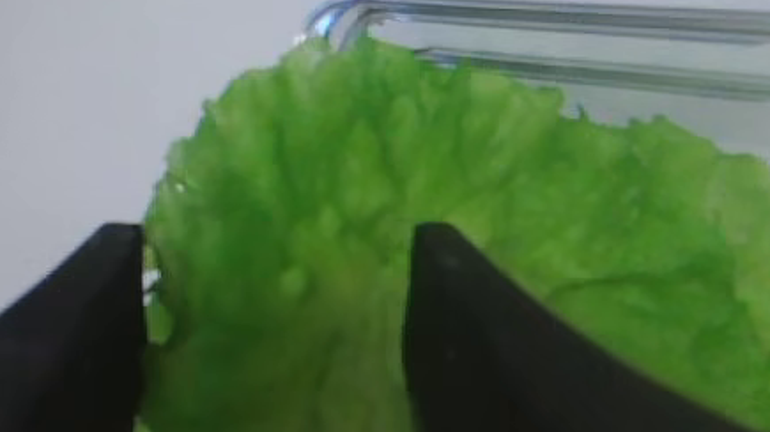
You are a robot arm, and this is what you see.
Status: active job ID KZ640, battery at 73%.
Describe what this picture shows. A slightly blurry close-up shows a frilly green lettuce leaf between two dark gripper fingers, with a clear, shiny-edged container and a pale surface behind it.
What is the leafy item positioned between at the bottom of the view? It is between the two dark gripper fingers.
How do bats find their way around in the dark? Most bats use echolocation, making sounds and listening for the echoes.
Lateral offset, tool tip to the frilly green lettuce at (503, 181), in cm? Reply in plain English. To line the gripper up with the frilly green lettuce at (503, 181), it needs to move 4cm to the right.
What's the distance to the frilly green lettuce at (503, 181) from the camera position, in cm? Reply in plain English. The frilly green lettuce at (503, 181) has a depth from the camera of 16cm.
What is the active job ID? KZ640
